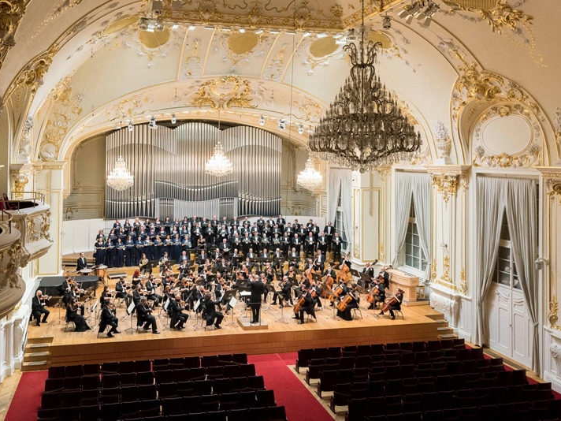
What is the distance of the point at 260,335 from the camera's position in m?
13.1

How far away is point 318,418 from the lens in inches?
377

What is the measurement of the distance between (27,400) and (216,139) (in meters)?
14.4

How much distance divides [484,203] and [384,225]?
4.88 metres

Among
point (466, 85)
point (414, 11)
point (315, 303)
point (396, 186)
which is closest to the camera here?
point (414, 11)

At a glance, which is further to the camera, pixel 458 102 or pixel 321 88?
pixel 321 88

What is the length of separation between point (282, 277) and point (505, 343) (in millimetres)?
5635

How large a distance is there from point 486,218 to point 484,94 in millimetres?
2993

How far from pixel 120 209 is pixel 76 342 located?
10252 mm

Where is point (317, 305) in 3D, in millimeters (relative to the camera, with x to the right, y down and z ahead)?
(961, 2437, 15148)

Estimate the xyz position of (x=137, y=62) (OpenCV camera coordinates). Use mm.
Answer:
(-3251, -3359, 13461)

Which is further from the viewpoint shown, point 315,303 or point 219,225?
point 219,225

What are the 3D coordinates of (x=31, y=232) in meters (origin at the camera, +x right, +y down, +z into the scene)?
(-3.93, 0.35, 9.35)

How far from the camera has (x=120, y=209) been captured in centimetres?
2190

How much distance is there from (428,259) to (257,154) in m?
9.49

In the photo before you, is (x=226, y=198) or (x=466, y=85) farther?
(x=226, y=198)

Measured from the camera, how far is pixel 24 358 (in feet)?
39.5

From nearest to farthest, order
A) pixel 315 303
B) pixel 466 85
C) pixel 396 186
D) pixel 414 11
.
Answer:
pixel 414 11 < pixel 466 85 < pixel 315 303 < pixel 396 186

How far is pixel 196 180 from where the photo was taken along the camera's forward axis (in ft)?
75.0

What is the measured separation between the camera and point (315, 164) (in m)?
22.2

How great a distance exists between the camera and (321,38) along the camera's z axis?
512 inches

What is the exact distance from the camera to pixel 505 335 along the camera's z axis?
43.3 feet

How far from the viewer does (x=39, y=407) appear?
9.73m
